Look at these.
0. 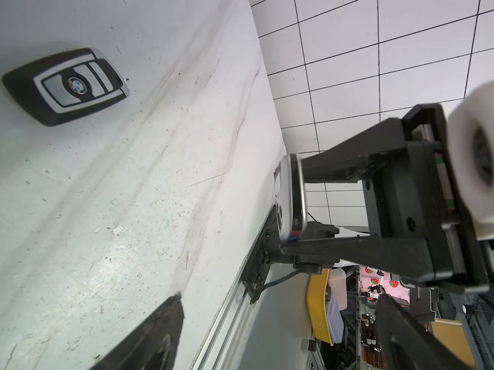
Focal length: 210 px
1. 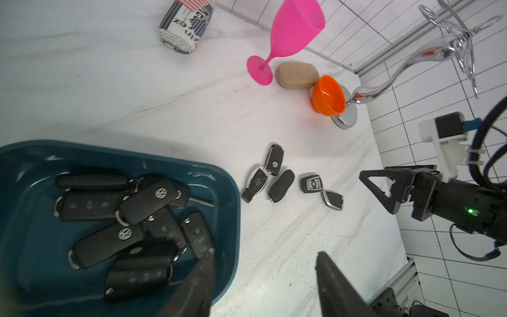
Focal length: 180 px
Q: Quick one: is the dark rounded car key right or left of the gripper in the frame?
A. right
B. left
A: B. left
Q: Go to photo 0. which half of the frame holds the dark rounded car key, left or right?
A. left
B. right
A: A. left
